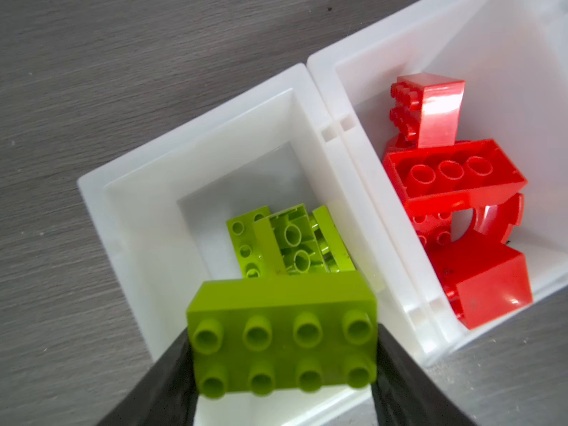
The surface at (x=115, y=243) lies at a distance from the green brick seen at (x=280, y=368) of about 8.9 centimeters.
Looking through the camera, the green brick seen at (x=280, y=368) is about 8.0 centimeters away.
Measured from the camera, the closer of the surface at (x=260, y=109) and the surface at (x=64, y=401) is the surface at (x=260, y=109).
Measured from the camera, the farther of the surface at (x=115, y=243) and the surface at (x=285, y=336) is the surface at (x=115, y=243).
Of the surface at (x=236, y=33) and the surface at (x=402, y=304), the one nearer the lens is the surface at (x=402, y=304).
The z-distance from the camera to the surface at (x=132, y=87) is 19.1 centimeters.
